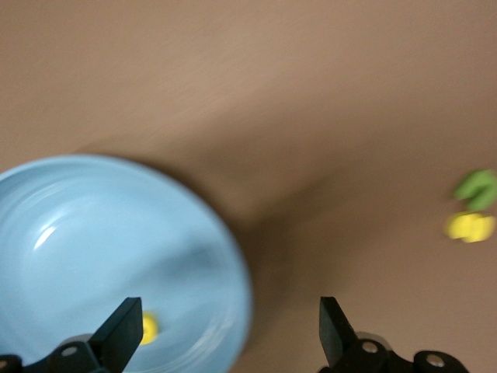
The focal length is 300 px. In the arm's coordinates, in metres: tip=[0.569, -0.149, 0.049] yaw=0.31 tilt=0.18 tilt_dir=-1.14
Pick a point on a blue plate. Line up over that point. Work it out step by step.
Blue plate: at (99, 231)
Where the gripper would land: (233, 273)
Gap right in the image ≈ -0.091 m
Gap up in the image ≈ 0.024 m
Image right, in the arm's axes = (cos(yaw), sin(yaw)) = (cos(0.31), sin(0.31)) = (0.952, 0.305)
Image up, in the arm's axes = (-sin(yaw), cos(yaw)) = (-0.305, 0.952)
Move = gap right × image right + gap up × image up = -0.091 × (0.952, 0.305) + 0.024 × (-0.305, 0.952) = (-0.094, -0.005) m
Target = tip + move = (0.569, -0.149) + (-0.094, -0.005) = (0.475, -0.154) m
Length of the move = √((-0.094)² + (-0.005)²) = 0.094 m
Lined up to begin with (within 0.02 m)? 0.094 ≥ 0.02, so no
